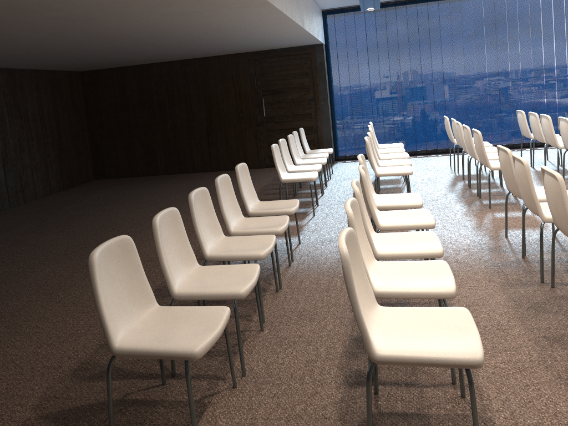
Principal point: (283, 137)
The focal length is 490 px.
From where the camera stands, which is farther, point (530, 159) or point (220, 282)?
point (530, 159)

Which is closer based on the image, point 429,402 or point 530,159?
point 429,402

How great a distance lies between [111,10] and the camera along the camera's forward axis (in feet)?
14.9

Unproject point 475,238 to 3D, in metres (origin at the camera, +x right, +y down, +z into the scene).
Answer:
(1.81, 0.95, 4.58)

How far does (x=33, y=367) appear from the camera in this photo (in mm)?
3010

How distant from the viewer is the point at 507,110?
31.2 feet

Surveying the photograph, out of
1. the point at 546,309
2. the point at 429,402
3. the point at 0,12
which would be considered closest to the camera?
the point at 429,402

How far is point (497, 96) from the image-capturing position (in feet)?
31.3

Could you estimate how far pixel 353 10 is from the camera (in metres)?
9.87

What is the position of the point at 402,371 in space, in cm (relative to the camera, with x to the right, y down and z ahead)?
(63, 125, 259)

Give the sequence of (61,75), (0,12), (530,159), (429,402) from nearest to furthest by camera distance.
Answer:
1. (429,402)
2. (0,12)
3. (530,159)
4. (61,75)

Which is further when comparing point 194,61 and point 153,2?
point 194,61

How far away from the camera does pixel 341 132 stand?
10.2 metres

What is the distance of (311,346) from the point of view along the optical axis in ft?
9.62

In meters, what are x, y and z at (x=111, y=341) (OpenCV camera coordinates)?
(-0.77, 0.91, 2.19)

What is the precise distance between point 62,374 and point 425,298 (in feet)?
7.11

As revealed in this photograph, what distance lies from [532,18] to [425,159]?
334cm

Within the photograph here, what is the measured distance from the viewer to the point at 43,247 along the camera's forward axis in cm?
578

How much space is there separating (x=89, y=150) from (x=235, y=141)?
3396mm

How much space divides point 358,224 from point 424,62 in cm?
751

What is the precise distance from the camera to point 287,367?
2737mm

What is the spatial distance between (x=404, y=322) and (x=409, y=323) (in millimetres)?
22

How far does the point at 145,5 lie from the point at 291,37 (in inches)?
162
